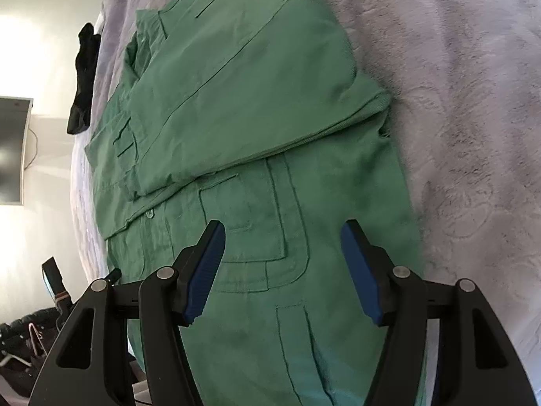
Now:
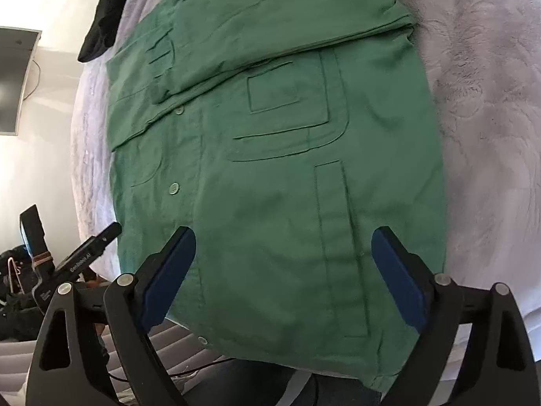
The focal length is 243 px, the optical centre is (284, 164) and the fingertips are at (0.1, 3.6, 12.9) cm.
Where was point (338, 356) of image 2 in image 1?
out of view
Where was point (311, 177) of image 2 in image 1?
[274, 321]
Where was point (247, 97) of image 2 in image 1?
[203, 213]
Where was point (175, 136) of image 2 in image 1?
[152, 241]
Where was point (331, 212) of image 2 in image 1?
[297, 361]
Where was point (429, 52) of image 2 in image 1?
[414, 145]
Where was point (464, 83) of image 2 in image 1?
[466, 187]
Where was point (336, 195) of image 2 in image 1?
[301, 344]
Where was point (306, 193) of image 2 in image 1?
[270, 336]
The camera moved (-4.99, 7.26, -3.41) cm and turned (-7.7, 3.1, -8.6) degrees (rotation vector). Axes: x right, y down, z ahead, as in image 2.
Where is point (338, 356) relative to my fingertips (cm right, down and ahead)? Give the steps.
In image 1: out of view, so can't triangulate
Estimated depth ≈ 15.6 cm
Right of the camera ≈ 4.7 cm
Down from the camera ≈ 16.5 cm
Offset = (right, down, depth) − fingertips = (4.7, 16.5, 15.6) − (0.1, 3.6, 12.9) = (4.6, 12.9, 2.7) cm
Between the fingers? no
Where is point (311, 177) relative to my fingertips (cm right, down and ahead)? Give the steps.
In image 1: (274, 321)
Lens distortion: too large to triangulate
Estimated depth ≈ 18.7 cm
Right of the camera = (x − centre x) × depth / focal length = (311 − 284) × 18.7 / 243 = 2.1 cm
Down from the camera = (y − centre y) × depth / focal length = (177 − 164) × 18.7 / 243 = 1.0 cm
Offset = (right, down, depth) − fingertips = (2.1, 1.0, 18.7) − (0.1, 3.6, 12.9) = (2.0, -2.6, 5.8) cm
Between the fingers? no
